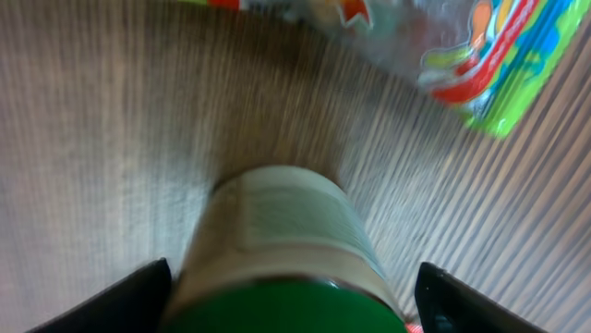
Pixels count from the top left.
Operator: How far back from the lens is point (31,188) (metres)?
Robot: 0.121
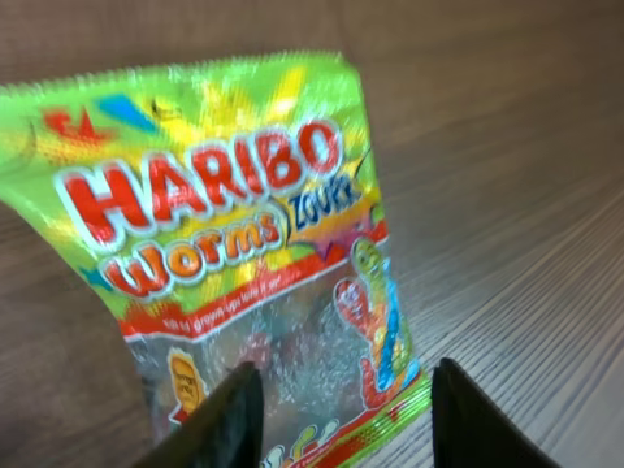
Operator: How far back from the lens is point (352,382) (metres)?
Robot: 0.175
